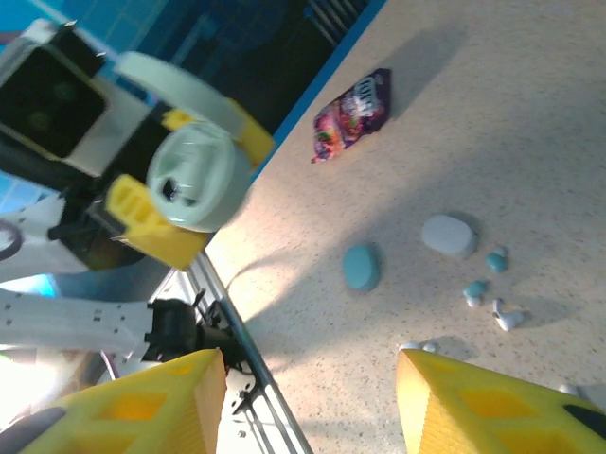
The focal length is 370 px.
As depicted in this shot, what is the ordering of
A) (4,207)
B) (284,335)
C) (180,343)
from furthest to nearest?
(4,207) > (284,335) > (180,343)

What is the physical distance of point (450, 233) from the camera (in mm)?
403

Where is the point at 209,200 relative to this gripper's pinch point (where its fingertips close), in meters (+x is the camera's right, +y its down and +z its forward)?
(-0.036, -0.046, 0.043)

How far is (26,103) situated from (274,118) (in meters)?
0.660

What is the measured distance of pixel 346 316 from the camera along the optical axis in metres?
0.480

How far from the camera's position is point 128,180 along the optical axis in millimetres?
185

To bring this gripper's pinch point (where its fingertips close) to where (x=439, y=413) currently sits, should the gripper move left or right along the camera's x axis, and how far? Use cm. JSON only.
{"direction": "right", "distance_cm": 2.2}

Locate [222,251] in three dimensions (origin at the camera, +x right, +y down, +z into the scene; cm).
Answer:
(-16.2, 4.0, 73.9)

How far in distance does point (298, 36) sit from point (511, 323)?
2.136 ft

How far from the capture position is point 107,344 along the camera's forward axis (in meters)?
0.456

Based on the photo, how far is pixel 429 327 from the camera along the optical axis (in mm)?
401

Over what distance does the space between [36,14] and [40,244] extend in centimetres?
43.7

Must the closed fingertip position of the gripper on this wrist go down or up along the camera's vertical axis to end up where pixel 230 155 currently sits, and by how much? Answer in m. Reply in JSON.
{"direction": "up", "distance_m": 0.062}

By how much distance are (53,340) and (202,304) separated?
0.991 feet

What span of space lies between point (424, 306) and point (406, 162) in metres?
0.208

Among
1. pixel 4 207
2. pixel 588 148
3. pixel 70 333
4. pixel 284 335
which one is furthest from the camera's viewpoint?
pixel 4 207

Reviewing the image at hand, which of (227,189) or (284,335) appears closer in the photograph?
(227,189)

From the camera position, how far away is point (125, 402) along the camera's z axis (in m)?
0.071

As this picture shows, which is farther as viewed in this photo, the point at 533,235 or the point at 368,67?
the point at 368,67

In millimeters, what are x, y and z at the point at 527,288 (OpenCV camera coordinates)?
(215, 55, 353)

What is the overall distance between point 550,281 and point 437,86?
0.324 metres

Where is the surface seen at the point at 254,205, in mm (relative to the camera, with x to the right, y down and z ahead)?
(-98, -49, 729)

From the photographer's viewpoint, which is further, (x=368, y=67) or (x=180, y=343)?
(x=368, y=67)

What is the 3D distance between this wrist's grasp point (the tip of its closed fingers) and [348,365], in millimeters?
381

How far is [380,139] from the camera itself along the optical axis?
57.0 cm

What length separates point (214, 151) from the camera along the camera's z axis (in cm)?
14.1

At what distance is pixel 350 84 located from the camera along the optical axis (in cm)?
68.0
